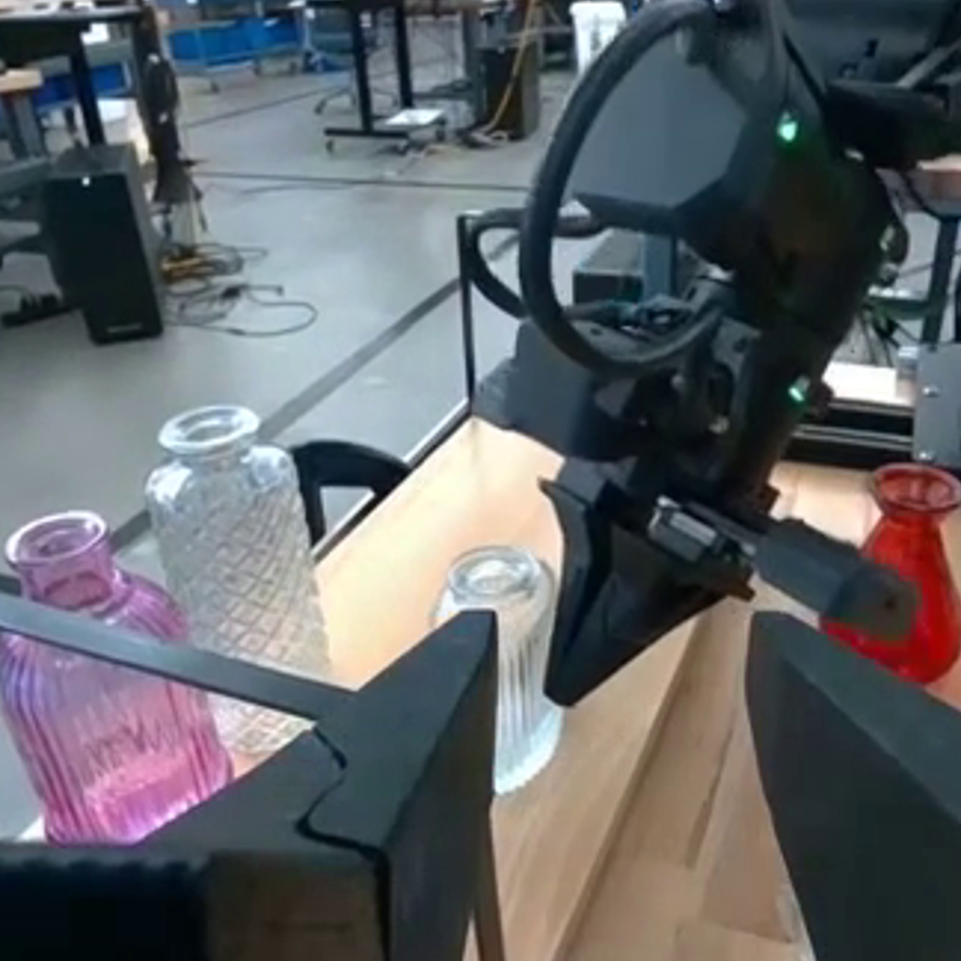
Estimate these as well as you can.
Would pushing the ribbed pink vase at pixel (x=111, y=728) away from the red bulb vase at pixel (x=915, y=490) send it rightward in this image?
No.
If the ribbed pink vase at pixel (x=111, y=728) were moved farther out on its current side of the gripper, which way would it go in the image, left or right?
Left.
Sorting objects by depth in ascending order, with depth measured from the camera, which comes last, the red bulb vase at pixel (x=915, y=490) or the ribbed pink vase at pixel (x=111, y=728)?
The red bulb vase.
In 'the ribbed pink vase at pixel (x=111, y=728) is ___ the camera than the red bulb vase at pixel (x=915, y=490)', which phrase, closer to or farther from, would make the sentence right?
Closer to.
